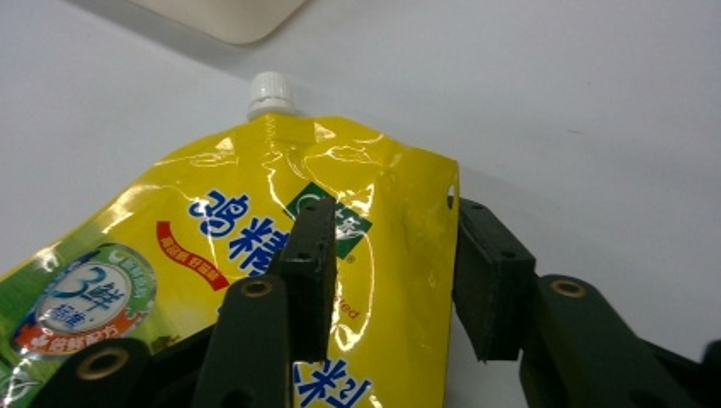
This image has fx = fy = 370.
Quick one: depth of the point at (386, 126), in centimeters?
17.6 centimetres.
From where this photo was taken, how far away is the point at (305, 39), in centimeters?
21.3 centimetres.
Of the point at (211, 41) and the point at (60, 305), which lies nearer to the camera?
The point at (60, 305).
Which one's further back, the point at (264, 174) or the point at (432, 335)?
The point at (264, 174).
